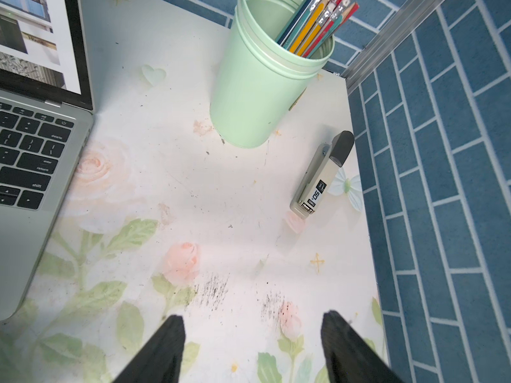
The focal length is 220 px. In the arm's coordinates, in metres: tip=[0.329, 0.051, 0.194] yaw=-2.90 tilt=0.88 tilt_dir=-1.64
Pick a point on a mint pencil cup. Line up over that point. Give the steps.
Mint pencil cup: pixel (256, 93)
Going straight down, the gripper lands at: (195, 298)
Offset right in the image ≈ 0.038 m
Offset up in the image ≈ 0.209 m
Image right, in the arm's axes = (cos(yaw), sin(yaw)) = (cos(-2.90), sin(-2.90)) = (-0.971, -0.239)
Image up, in the arm's axes = (-sin(yaw), cos(yaw)) = (0.239, -0.971)
Move = offset right × image right + offset up × image up = 0.038 × (-0.971, -0.239) + 0.209 × (0.239, -0.971) = (0.013, -0.212) m
New position = tip + move = (0.329, 0.051) + (0.013, -0.212) = (0.342, -0.161) m
Distance to move = √(0.013² + (-0.212)²) = 0.212 m
Lined up before the move (within 0.02 m)? 0.212 ≥ 0.02, so no
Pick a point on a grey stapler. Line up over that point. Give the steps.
Grey stapler: pixel (319, 175)
Going straight down, the gripper lands at: (195, 298)
Offset right in the image ≈ 0.168 m
Offset up in the image ≈ 0.162 m
Image right, in the arm's axes = (cos(yaw), sin(yaw)) = (cos(-2.90), sin(-2.90)) = (-0.971, -0.239)
Image up, in the arm's axes = (-sin(yaw), cos(yaw)) = (0.239, -0.971)
Move = offset right × image right + offset up × image up = 0.168 × (-0.971, -0.239) + 0.162 × (0.239, -0.971) = (-0.124, -0.197) m
New position = tip + move = (0.329, 0.051) + (-0.124, -0.197) = (0.205, -0.146) m
Distance to move = √((-0.124)² + (-0.197)²) = 0.233 m
Lined up before the move (within 0.02 m)? 0.233 ≥ 0.02, so no
